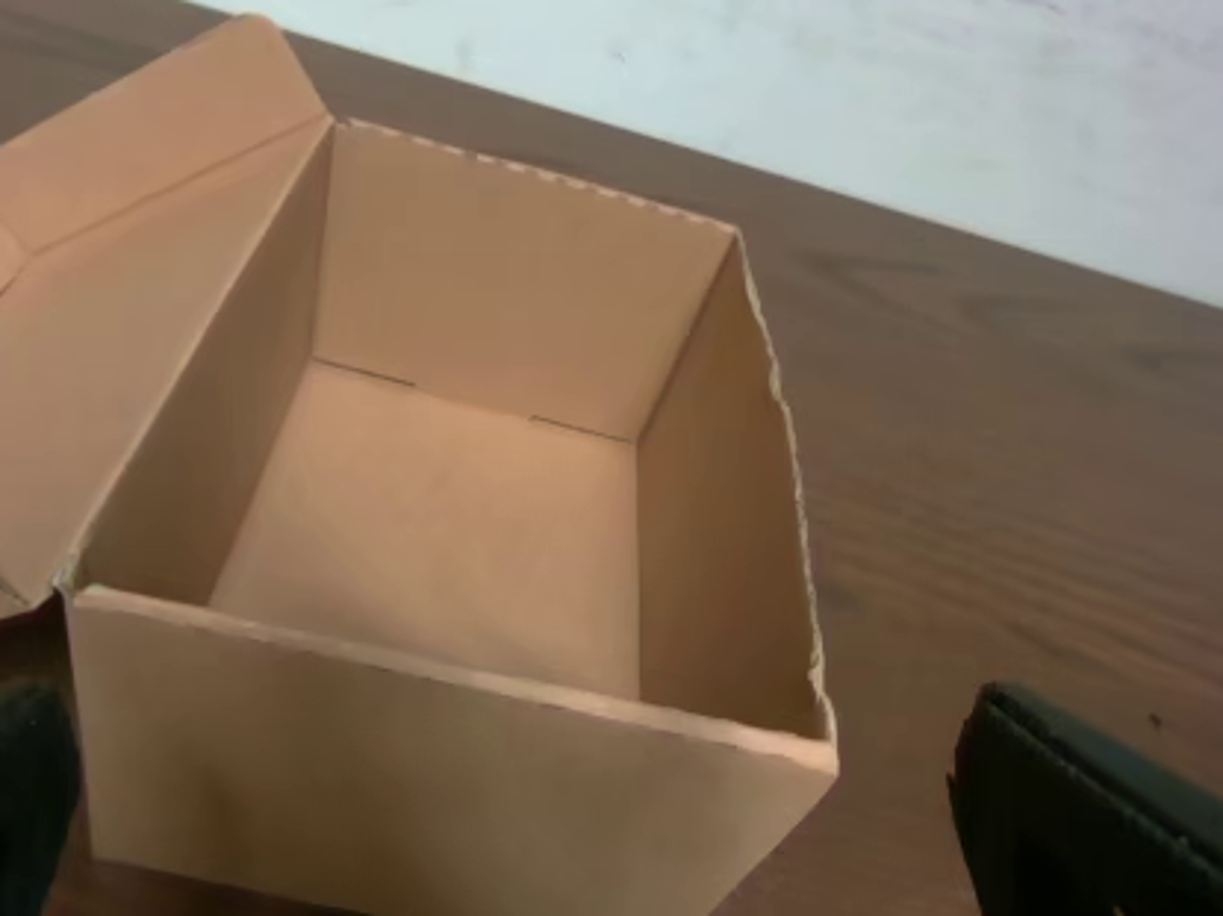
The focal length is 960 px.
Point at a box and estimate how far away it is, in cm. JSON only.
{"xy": [378, 499], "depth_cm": 31.8}
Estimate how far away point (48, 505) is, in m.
0.184
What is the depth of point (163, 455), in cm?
20.0
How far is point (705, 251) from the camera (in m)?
0.314
